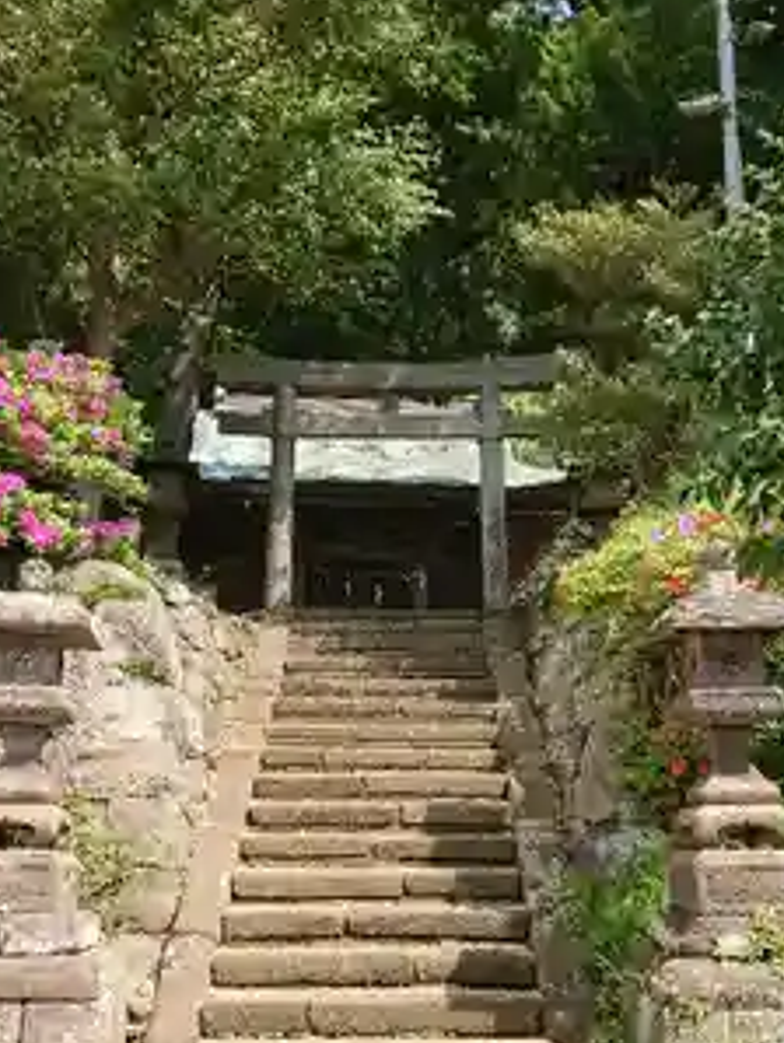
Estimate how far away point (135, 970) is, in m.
6.859
